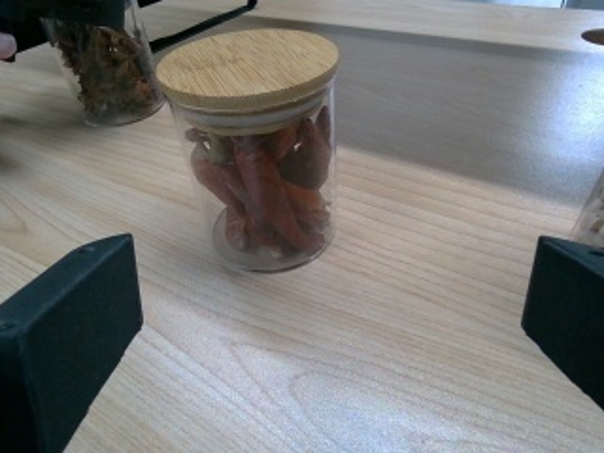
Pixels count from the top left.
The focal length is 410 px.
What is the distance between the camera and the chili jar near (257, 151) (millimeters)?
Approximately 161 mm.

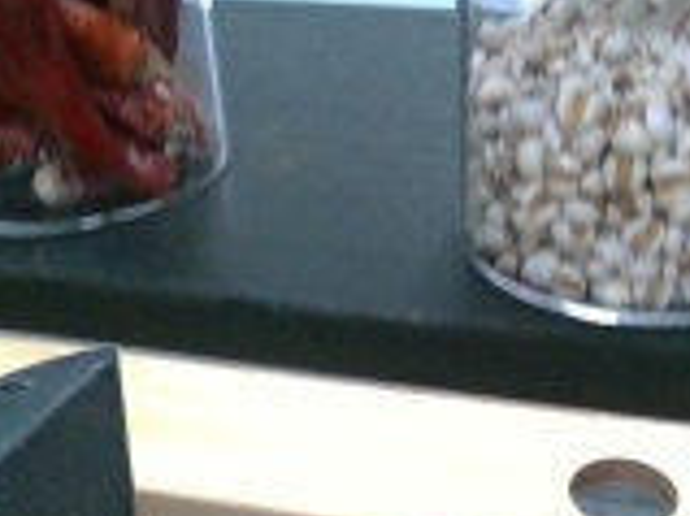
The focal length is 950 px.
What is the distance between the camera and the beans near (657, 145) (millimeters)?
Approximately 129 mm.

